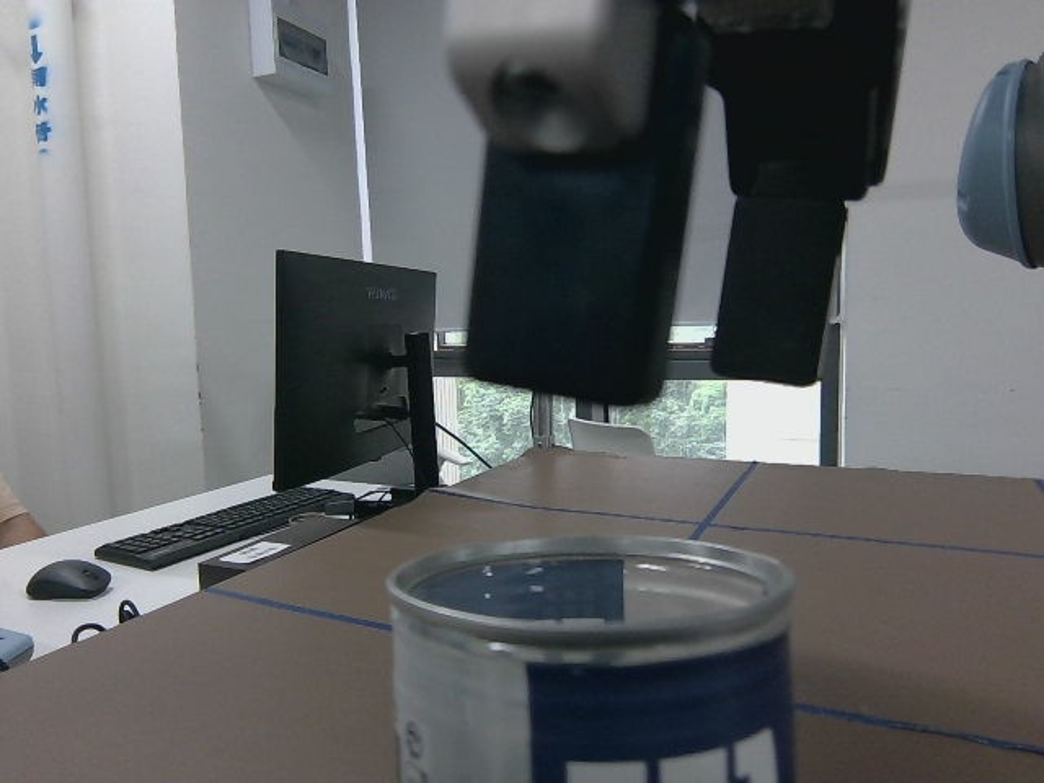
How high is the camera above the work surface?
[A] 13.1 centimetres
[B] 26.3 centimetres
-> B
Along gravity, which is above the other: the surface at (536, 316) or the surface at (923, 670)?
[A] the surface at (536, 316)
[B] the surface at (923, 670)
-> A
